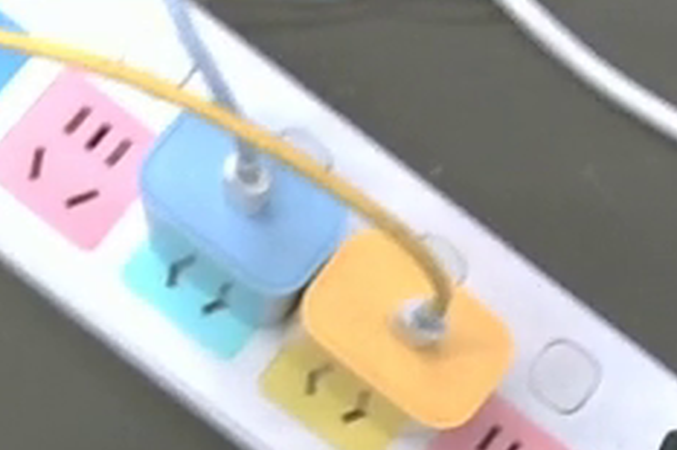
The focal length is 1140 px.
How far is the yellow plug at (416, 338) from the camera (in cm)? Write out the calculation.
Physical span ≈ 4.2 cm
Endpoints: (322, 268), (490, 393)
Span in the image = √((490 − 322)² + (393 − 268)²) = 209 px
Distance from the camera = focal length × physical span / span in the image = 1140 × 4.2 / 209 = 22.9 cm
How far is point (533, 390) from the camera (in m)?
0.273
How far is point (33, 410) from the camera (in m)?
0.289
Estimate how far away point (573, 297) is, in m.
0.310
